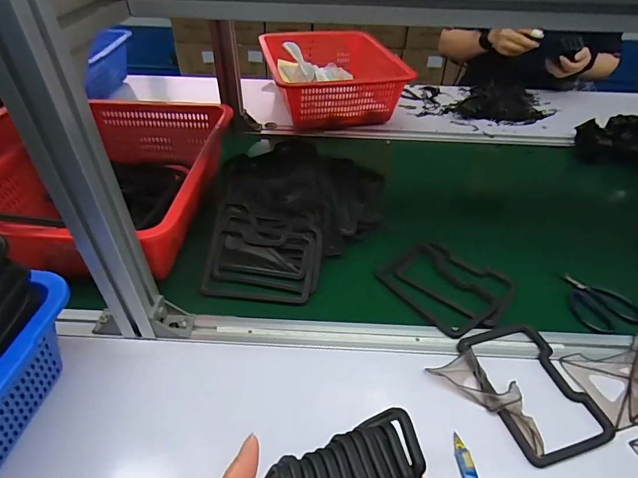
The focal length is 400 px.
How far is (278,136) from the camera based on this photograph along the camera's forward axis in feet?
3.025

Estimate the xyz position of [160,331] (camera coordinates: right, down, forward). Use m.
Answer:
(-0.189, 0.111, 0.479)

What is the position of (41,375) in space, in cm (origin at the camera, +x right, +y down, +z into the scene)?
(-27.8, 13.7, 40.3)

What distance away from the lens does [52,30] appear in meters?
0.292

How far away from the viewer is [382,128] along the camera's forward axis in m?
0.917

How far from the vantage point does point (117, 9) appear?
1.238 feet

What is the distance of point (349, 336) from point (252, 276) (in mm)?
164

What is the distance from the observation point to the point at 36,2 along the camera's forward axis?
276 mm

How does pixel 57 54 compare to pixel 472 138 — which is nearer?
pixel 57 54

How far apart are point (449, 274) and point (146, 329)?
405 mm

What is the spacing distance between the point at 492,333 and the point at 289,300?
0.853 ft

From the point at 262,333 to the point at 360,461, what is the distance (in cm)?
23.4

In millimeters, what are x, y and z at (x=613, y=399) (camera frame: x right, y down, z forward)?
(321, 175, 438)

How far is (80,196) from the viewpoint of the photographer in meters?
0.353

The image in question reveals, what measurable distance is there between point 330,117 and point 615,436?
0.728 meters

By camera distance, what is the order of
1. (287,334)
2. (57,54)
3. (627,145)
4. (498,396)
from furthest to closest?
1. (627,145)
2. (287,334)
3. (498,396)
4. (57,54)

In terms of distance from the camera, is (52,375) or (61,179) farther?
(52,375)

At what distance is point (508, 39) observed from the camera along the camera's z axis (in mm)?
996

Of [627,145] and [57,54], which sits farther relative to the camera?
[627,145]

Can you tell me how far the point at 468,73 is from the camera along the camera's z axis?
1293 mm

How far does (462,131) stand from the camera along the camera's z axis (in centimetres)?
92.6

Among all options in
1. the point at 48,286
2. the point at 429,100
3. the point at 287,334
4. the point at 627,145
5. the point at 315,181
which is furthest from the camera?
the point at 429,100

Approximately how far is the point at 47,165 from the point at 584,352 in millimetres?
597
